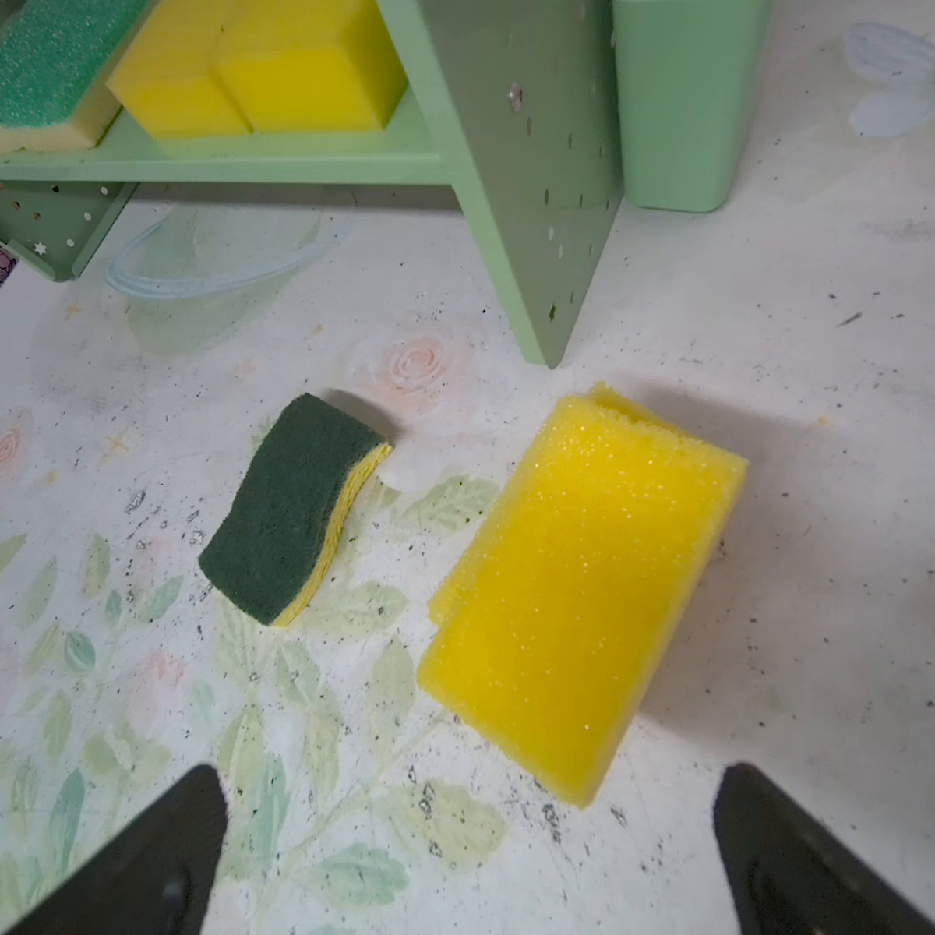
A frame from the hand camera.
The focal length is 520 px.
Question: If you stuck a marker halfway between the bright-green-topped sponge at (x=35, y=99) and the yellow sponge at (x=305, y=56), which side of the marker would the bright-green-topped sponge at (x=35, y=99) be on, left or right?
Answer: left

Question: Put a dot at the midpoint of the yellow sponge at (x=305, y=56) and the bright-green-topped sponge at (x=35, y=99): is the bright-green-topped sponge at (x=35, y=99) to the dot's left or right?
Answer: left

Question: With two side-by-side cameras at this spot, which would have the smaller pixel offset between views: the bright-green-topped sponge at (x=35, y=99) or the yellow sponge at (x=305, y=56)?
Answer: the bright-green-topped sponge

Question: Which of the yellow sponge at (x=305, y=56) or the bright-green-topped sponge at (x=35, y=99) could the wrist camera touch with a longer straight move?
Answer: the bright-green-topped sponge

